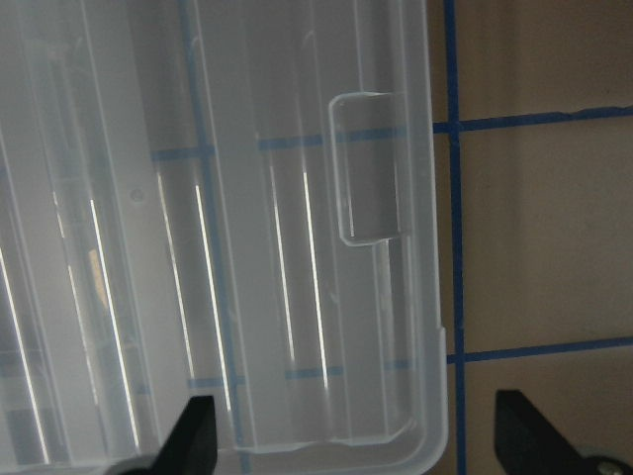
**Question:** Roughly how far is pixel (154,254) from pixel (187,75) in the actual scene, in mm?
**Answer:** About 174 mm, straight-line.

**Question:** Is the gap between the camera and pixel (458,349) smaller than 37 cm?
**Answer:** no

